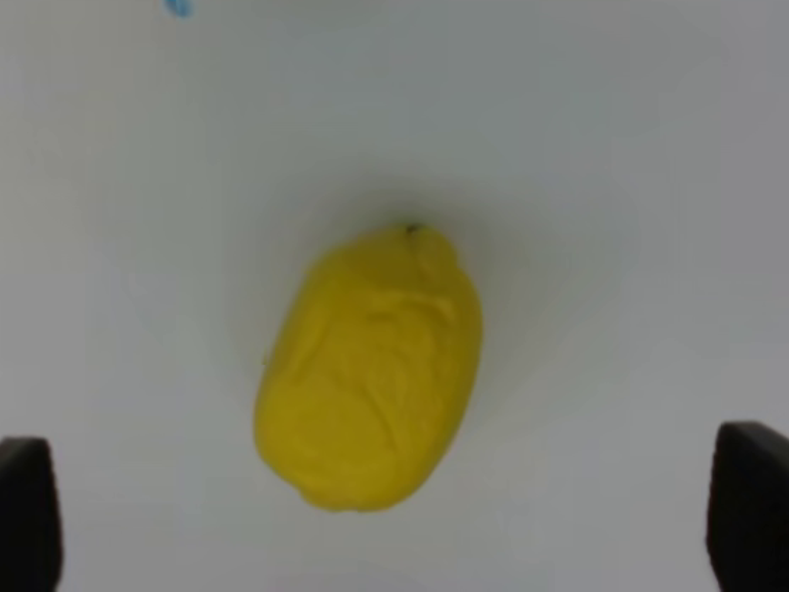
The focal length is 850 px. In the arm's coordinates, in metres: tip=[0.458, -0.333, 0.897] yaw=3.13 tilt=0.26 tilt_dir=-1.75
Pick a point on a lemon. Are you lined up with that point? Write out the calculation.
Lemon: at (371, 365)
Going straight down, the gripper lands at: (354, 310)
Offset right in the image ≈ 0.004 m
Offset up in the image ≈ -0.014 m
Image right, in the arm's axes = (cos(yaw), sin(yaw)) = (cos(3.13), sin(3.13)) = (-1.000, 0.012)
Image up, in the arm's axes = (-sin(yaw), cos(yaw)) = (-0.012, -1.000)
Move = offset right × image right + offset up × image up = 0.004 × (-1.000, 0.012) + (-0.014) × (-0.012, -1.000) = (-0.004, 0.014) m
Goal = tip + move = (0.458, -0.333) + (-0.004, 0.014) = (0.454, -0.319) m
Length of the move = √((-0.004)² + 0.014²) = 0.015 m
Lined up (within 0.02 m)? 0.015 < 0.02, so yes
